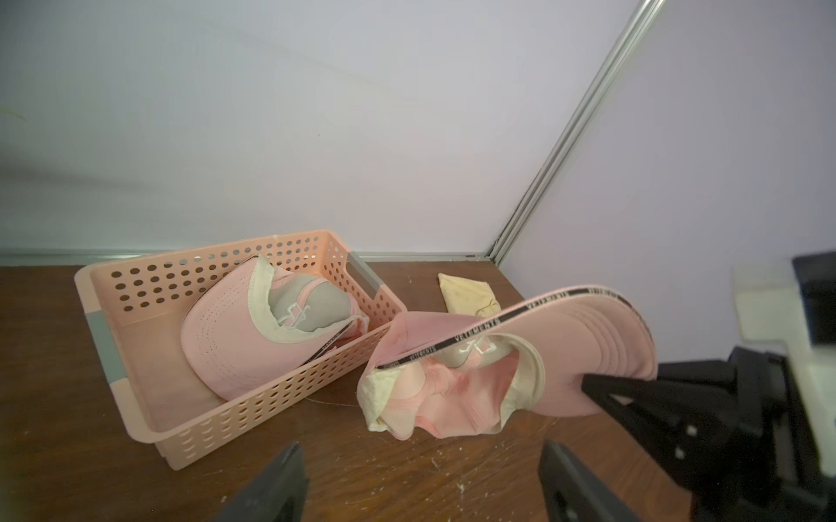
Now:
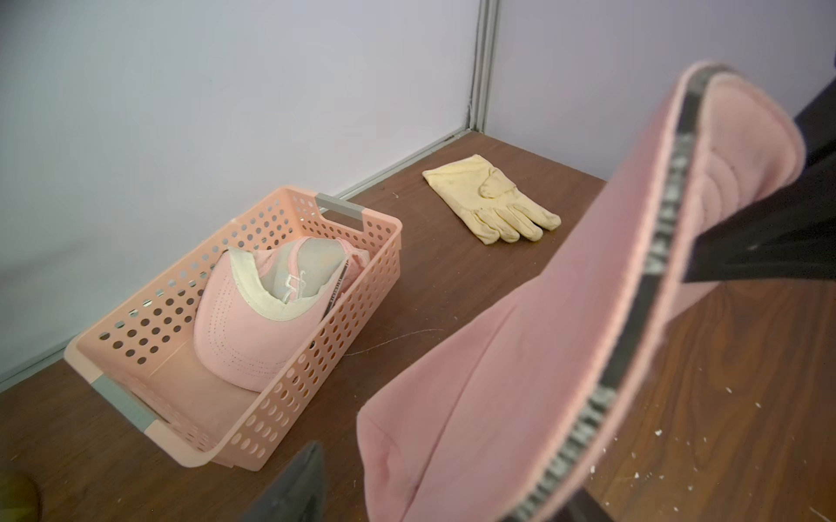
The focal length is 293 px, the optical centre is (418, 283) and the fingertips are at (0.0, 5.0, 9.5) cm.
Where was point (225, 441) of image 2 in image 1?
[177, 431]
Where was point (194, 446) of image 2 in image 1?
[147, 421]
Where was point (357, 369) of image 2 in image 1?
[310, 417]
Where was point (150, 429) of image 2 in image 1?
[117, 384]
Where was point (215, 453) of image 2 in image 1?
[163, 438]
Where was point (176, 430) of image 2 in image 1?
[136, 396]
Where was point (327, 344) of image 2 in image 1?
[300, 382]
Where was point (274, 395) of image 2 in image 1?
[237, 408]
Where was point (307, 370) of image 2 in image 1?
[272, 398]
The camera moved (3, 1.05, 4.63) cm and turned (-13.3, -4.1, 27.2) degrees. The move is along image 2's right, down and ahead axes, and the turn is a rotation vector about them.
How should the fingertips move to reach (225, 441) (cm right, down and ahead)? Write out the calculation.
Match in image 1: (177, 431)
Lens distortion: small, but non-square pixels can throw off triangulation
Depth ≈ 22.3 cm
Right of the camera ≈ -14.7 cm
Down from the camera ≈ 11.2 cm
From the fingertips = (right, down, depth) - fingertips = (-14.7, 11.2, 22.3) - (0.0, 5.0, 9.5) = (-14.7, 6.2, 12.8) cm
Between the fingers? no
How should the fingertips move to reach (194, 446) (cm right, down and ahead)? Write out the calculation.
Match in image 1: (147, 421)
Lens distortion: small, but non-square pixels can throw off triangulation
Depth ≈ 22.2 cm
Right of the camera ≈ -17.0 cm
Down from the camera ≈ 11.6 cm
From the fingertips = (right, down, depth) - fingertips = (-17.0, 11.6, 22.2) - (0.0, 5.0, 9.5) = (-17.0, 6.6, 12.7) cm
Between the fingers? no
